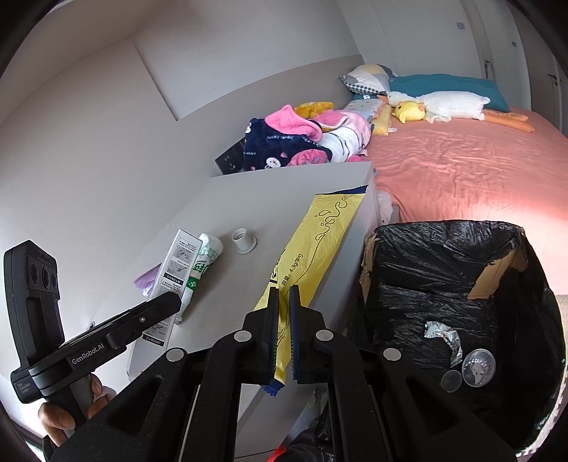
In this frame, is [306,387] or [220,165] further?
[220,165]

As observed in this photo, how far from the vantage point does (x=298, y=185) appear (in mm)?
392

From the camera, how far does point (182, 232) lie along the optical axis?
0.605 feet

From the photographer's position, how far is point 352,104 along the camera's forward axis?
1315 millimetres

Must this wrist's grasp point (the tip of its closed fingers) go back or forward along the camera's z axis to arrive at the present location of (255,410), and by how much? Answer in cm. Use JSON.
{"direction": "forward", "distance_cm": 3.3}

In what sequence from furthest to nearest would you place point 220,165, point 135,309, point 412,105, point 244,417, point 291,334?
1. point 412,105
2. point 220,165
3. point 244,417
4. point 135,309
5. point 291,334

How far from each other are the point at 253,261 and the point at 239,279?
32 mm

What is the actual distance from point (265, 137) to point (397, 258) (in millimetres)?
500

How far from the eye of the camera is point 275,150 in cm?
60.7

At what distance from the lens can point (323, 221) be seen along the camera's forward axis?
0.142 metres

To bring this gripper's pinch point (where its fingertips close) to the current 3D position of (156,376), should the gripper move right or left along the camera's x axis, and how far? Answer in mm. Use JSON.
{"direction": "left", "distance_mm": 42}

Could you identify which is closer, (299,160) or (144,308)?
(144,308)

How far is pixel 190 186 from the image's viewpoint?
59.5 cm

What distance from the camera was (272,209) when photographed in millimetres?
368

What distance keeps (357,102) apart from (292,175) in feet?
4.419

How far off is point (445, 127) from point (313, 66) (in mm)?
867

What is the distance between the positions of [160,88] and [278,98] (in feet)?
1.823

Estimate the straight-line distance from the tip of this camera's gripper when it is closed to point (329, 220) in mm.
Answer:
59

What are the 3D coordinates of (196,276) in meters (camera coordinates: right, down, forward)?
(-0.116, 0.049, 0.268)

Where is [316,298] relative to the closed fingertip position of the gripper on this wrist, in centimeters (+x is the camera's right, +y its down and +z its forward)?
(3.3, 2.6, 9.5)

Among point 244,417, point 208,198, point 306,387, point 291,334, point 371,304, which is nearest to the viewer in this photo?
point 291,334

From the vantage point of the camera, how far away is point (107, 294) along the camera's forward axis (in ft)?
1.366

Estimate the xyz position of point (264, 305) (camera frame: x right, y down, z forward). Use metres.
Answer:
(-0.011, 0.037, 0.118)

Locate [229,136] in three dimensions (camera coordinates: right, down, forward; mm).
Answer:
(-192, -355, 675)

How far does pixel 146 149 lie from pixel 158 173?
8.0cm

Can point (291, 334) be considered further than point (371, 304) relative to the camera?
No

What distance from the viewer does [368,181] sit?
0.342 meters
